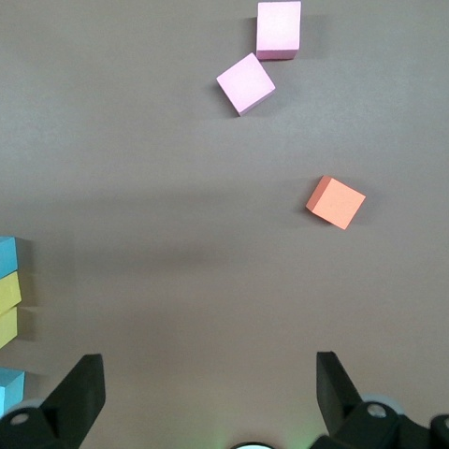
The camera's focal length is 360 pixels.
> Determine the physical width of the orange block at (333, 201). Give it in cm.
about 7.0 centimeters
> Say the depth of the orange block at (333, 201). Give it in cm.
about 54.0 centimeters
